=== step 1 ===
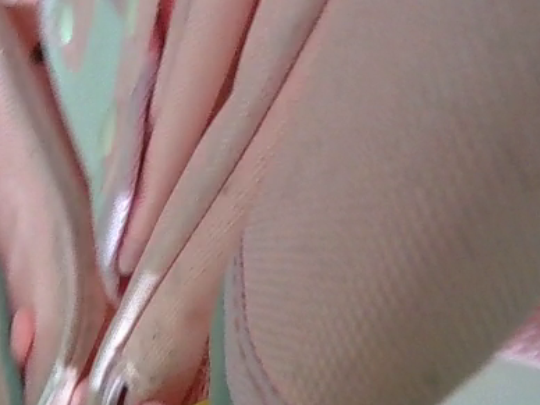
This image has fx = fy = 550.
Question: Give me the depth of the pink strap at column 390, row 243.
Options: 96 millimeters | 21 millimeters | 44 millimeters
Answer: 44 millimeters

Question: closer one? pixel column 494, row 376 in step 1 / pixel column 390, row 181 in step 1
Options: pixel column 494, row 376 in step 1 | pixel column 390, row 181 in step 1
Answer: pixel column 390, row 181 in step 1

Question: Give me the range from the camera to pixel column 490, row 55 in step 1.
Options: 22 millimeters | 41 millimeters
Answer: 41 millimeters

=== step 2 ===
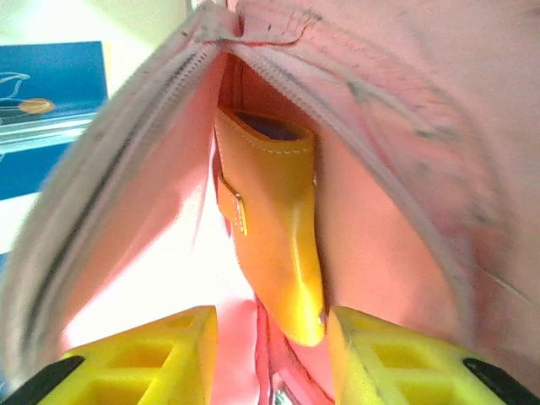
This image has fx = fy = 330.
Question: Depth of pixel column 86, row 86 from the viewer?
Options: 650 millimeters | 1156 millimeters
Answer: 650 millimeters

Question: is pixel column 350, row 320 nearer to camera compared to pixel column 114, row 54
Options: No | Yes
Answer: Yes

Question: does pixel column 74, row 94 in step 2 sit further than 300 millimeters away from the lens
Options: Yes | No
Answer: Yes

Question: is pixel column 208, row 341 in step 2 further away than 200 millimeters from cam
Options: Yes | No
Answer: No

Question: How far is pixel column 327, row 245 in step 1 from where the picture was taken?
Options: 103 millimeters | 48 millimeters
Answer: 48 millimeters

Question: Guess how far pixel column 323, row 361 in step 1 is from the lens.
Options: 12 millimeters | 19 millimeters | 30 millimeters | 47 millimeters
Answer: 47 millimeters

